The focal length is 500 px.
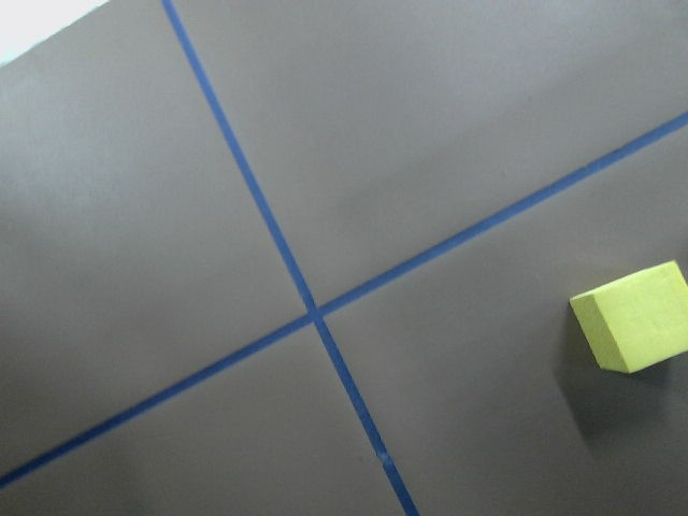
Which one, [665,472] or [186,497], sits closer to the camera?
[665,472]

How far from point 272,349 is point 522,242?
240 millimetres

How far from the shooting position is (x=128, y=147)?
501 millimetres

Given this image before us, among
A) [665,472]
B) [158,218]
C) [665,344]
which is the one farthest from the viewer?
[158,218]

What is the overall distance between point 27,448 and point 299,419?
267 mm

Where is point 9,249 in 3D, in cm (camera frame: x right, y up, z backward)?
(-34.0, 1.1, -50.5)

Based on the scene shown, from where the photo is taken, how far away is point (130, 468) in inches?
17.90

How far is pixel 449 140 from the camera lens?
1.487 ft

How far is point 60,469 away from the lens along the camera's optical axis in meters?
0.465

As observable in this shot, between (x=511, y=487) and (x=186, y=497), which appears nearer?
(x=511, y=487)

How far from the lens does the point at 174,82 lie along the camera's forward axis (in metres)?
0.503

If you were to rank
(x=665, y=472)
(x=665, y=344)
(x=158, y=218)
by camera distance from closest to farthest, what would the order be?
(x=665, y=344) → (x=665, y=472) → (x=158, y=218)

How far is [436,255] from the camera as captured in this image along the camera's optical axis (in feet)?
1.447

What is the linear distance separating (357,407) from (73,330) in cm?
28.4

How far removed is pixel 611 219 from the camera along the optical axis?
423 mm

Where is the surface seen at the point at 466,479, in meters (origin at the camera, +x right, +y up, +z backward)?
(0.100, -0.180, -0.411)

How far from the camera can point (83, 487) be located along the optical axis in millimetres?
459

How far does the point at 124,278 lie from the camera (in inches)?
18.99

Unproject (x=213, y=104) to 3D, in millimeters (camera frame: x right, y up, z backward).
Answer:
(-129, 154, -493)

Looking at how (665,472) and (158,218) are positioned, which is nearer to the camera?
(665,472)

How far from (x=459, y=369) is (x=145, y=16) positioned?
0.471 metres

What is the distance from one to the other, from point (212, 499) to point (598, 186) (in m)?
0.432

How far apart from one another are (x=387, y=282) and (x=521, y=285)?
0.375 ft
